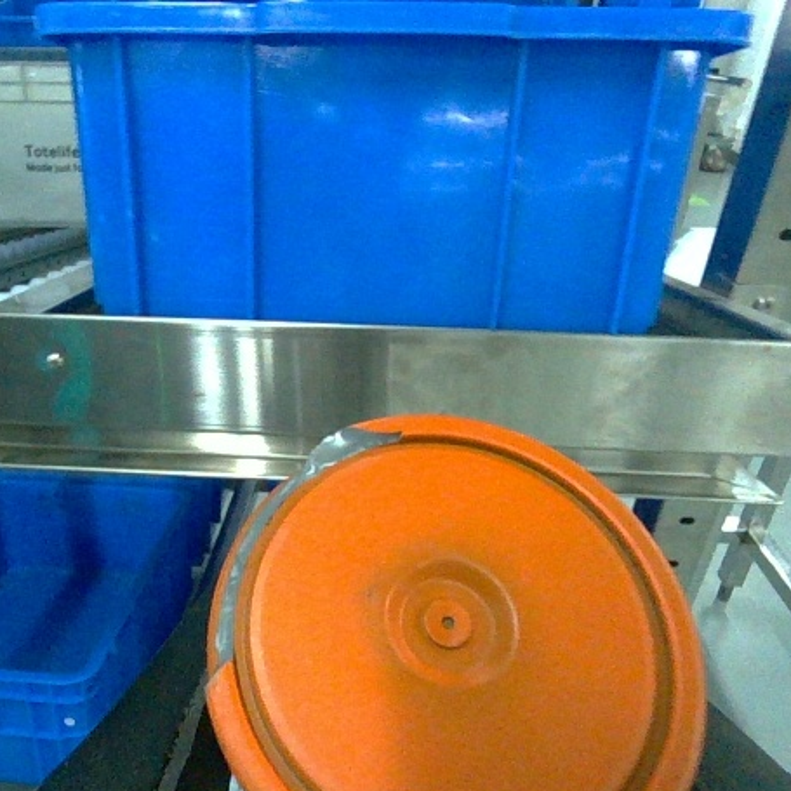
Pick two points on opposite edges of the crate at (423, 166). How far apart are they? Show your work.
True size: about 31.5 cm
Edges: (84, 166), (685, 166)
Size in pixels = 685 - 84 = 601 px
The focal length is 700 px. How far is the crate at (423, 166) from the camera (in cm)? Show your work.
Distance = focal length * true size / size in pixels = 700 * 31.5 / 601 = 36.7 cm
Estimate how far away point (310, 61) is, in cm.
34.2
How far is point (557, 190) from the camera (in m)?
0.359
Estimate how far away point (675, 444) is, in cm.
39.8
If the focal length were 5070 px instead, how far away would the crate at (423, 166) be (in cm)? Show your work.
Distance = focal length * true size / size in pixels = 5070 * 31.5 / 601 = 265.7 cm
